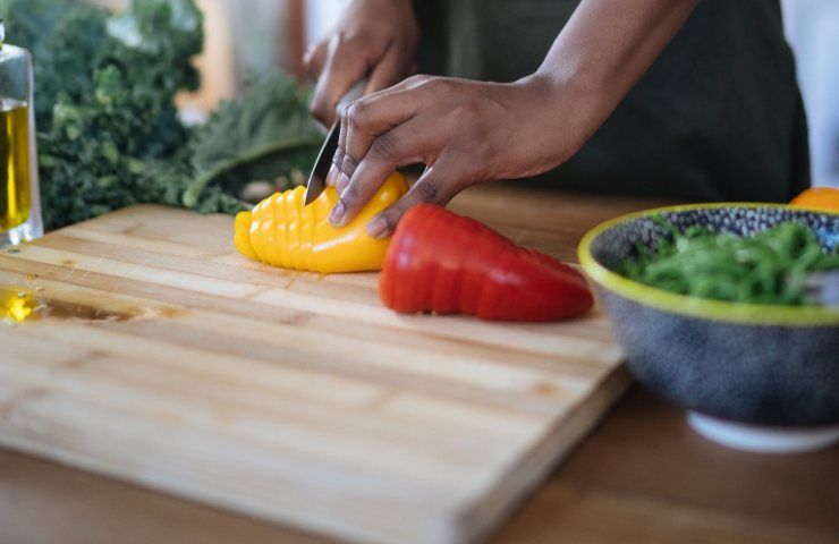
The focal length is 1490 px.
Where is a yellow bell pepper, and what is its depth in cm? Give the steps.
Pixel: (315, 231)
Edges: (234, 238), (406, 190)
Apparent size = sqrt((406 - 234)^2 + (238 - 190)^2) = 179 px
True size ≈ 9.9 cm
Depth = focal length * true size / apparent size = 1490 * 9.9 / 179 = 82.4 cm
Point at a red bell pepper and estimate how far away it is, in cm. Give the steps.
Pixel: (474, 272)
Edges: (388, 252), (592, 299)
Apparent size = sqrt((592 - 388)^2 + (299 - 252)^2) = 209 px
True size ≈ 10.6 cm
Depth = focal length * true size / apparent size = 1490 * 10.6 / 209 = 75.6 cm
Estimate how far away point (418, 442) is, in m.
0.64
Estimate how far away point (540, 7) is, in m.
1.02
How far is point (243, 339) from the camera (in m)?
0.73
